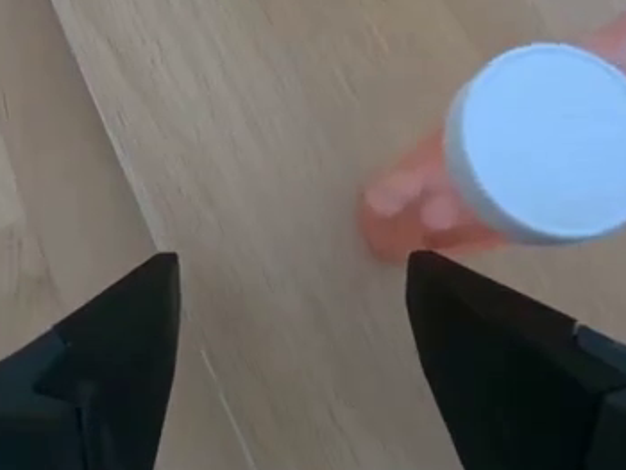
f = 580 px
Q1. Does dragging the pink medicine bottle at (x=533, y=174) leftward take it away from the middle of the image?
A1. no

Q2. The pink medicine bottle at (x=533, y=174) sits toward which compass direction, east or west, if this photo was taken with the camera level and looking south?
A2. west

